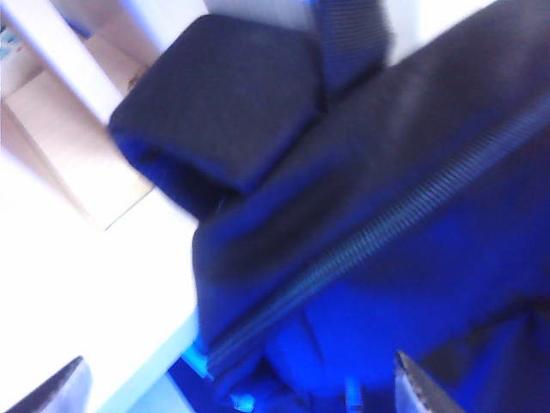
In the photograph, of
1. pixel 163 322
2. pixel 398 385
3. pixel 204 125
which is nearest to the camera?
pixel 398 385

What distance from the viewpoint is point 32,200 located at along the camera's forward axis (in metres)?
0.316

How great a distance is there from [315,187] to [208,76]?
0.183ft

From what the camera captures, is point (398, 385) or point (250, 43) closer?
point (398, 385)

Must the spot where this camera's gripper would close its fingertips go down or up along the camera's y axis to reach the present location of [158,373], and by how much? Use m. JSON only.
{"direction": "down", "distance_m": 0.059}

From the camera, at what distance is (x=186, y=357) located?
0.766 feet

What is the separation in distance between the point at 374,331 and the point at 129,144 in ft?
0.475

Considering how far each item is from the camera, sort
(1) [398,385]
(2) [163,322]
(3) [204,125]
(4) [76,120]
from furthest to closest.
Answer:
(4) [76,120]
(2) [163,322]
(3) [204,125]
(1) [398,385]

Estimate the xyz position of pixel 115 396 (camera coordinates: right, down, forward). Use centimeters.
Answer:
(-8.9, 10.4, 21.3)

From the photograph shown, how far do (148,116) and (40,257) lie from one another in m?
0.198

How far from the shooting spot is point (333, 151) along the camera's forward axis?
0.466 feet

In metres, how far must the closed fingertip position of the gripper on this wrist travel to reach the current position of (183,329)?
0.141

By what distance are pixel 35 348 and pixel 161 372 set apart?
83 mm

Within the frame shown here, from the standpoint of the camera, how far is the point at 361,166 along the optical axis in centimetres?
14.2

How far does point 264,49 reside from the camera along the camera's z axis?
0.458 feet

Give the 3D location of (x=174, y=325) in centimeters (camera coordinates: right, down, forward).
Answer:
(-6.0, 6.9, 22.3)

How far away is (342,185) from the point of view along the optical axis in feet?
0.470

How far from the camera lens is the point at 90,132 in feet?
1.120

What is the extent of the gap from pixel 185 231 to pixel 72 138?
0.543 ft

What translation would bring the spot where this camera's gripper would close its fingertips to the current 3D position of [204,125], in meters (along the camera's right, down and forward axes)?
(-0.017, -0.065, 0.039)

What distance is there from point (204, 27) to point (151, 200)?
160 millimetres

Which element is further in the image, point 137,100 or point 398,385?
point 137,100

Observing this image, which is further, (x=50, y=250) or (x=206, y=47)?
(x=50, y=250)

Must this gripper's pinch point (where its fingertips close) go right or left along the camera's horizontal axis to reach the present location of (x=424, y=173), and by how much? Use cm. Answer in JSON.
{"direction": "right", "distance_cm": 6.0}

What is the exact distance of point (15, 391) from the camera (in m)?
0.229

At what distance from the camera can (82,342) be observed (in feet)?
0.769

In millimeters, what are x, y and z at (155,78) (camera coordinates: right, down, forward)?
(-46, -47, 144)
